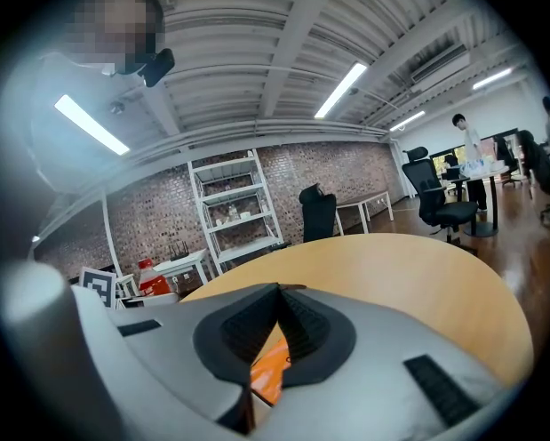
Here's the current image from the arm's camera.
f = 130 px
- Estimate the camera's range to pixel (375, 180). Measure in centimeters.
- 365.3 cm
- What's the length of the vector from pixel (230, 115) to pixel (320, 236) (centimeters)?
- 258.6 cm
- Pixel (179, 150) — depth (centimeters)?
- 211.9 cm
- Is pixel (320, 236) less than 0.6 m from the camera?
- no
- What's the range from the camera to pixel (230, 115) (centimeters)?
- 206.1 cm
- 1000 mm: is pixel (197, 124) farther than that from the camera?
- yes
